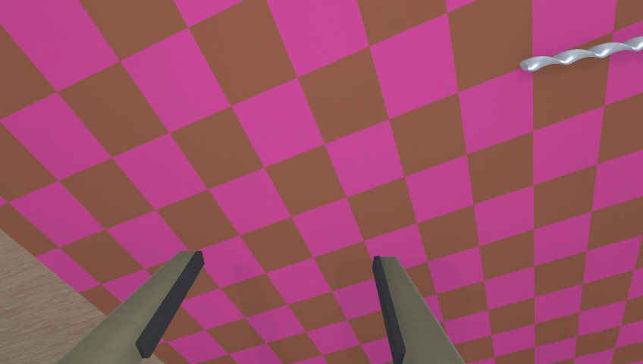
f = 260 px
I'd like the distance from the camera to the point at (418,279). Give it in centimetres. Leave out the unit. 12.4
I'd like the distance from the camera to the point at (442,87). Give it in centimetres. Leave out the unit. 8.4
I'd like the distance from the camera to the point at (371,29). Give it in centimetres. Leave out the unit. 7.6
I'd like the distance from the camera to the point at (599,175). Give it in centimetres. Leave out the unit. 10.2
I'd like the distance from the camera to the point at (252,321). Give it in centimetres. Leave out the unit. 13.3
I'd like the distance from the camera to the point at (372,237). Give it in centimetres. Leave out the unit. 11.2
